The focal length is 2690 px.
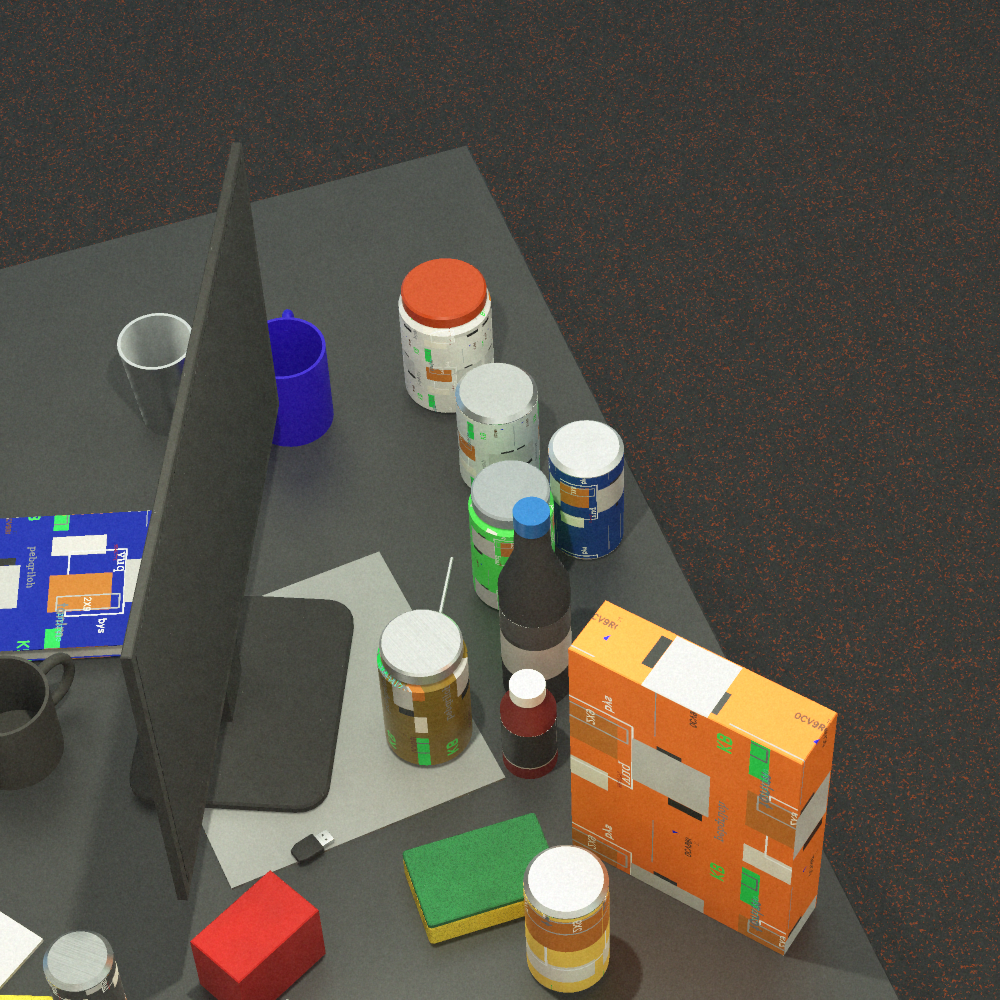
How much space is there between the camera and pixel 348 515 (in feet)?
8.052

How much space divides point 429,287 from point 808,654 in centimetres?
121.3

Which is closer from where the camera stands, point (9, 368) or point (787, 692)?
point (787, 692)

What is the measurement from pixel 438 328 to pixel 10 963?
2.250ft

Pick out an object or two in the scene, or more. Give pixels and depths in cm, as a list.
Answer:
- cup (155, 365): 251.9 cm
- can (496, 418): 237.7 cm

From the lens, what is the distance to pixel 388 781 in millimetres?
2265

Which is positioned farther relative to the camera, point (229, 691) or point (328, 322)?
point (328, 322)

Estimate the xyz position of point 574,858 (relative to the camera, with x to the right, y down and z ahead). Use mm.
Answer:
(57, 276, 2071)

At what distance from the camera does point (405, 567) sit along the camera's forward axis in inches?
95.02

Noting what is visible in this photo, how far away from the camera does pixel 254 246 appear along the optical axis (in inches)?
88.21

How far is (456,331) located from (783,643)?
119.7 centimetres

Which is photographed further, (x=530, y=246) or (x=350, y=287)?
(x=530, y=246)

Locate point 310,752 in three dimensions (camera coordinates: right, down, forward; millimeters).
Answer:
(-160, 214, 2274)

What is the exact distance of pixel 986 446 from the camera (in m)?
3.716

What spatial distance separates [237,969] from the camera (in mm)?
2080

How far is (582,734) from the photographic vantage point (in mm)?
2088

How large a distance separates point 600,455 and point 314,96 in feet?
6.610

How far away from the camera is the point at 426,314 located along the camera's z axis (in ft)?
7.978
